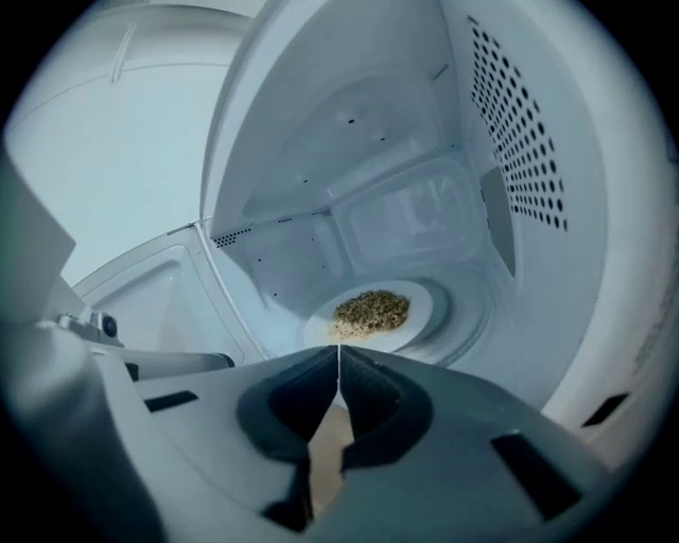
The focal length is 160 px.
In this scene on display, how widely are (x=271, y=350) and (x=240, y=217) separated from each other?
195 millimetres

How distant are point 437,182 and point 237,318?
366 millimetres

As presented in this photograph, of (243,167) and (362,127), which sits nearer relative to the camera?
(243,167)

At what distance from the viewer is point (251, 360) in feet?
0.68

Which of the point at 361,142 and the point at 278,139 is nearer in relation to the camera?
the point at 278,139

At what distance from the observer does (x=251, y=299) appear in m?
0.22

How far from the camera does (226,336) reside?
0.634 ft

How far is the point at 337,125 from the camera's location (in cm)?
10.3

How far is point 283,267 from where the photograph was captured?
270mm

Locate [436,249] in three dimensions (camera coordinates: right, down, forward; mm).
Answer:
(172, -33, 254)

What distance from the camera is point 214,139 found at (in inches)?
2.72

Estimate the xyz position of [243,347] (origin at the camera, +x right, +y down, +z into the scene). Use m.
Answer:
(-0.141, 0.117, 0.204)

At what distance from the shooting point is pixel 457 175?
0.608 ft

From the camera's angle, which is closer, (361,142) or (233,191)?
(233,191)

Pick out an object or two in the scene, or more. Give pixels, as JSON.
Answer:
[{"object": "white plate", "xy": [424, 308]}]

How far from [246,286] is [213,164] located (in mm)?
169

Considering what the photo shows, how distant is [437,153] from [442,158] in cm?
1.2

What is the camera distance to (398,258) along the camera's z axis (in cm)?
30.9
